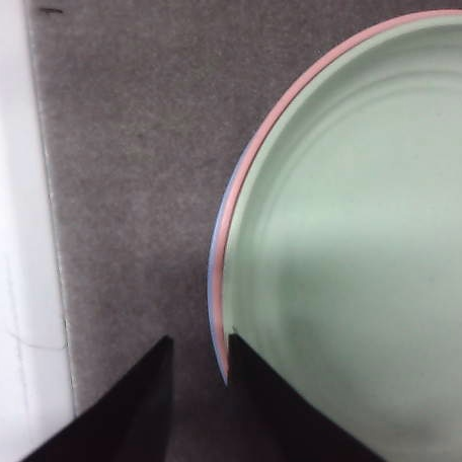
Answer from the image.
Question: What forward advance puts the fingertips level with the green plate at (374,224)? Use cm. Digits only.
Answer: 7.5

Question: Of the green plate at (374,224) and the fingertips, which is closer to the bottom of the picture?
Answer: the fingertips

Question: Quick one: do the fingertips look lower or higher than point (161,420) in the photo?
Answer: higher

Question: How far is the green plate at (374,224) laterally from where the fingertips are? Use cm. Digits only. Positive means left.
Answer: -7.2

